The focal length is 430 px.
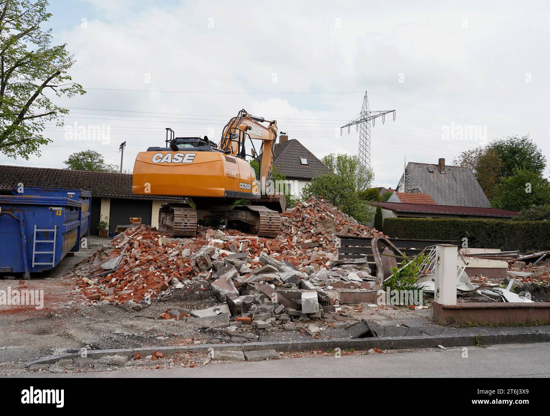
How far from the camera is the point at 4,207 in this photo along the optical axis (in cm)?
1009

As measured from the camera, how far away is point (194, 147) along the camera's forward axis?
39.7 feet

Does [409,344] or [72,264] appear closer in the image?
[409,344]

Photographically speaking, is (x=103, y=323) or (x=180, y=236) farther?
(x=180, y=236)

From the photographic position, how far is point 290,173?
122ft

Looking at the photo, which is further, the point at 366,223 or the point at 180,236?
the point at 366,223

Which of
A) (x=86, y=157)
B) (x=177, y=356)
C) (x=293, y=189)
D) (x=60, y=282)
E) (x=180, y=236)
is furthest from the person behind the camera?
(x=86, y=157)

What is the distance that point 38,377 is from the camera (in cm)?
472

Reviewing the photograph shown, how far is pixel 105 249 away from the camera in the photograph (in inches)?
494

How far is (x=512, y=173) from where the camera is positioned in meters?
58.0

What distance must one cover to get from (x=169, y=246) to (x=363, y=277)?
500 centimetres

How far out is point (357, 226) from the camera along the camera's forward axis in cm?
1792

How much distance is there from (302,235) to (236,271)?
716 cm

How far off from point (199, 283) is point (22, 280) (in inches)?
175

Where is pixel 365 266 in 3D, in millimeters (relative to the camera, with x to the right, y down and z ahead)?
(2332, 1495, 11070)

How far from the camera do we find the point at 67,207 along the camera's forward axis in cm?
1150

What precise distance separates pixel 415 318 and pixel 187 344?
3.95 metres

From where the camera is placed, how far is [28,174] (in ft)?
94.3

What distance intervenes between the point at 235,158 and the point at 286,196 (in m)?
12.2

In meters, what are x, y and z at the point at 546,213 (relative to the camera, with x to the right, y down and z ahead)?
(15.07, 0.29, 23.89)

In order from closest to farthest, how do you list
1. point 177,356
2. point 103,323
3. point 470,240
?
point 177,356 → point 103,323 → point 470,240

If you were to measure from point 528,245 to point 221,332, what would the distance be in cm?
1843

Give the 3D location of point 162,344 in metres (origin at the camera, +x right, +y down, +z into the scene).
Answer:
(-1.56, 1.89, 5.96)
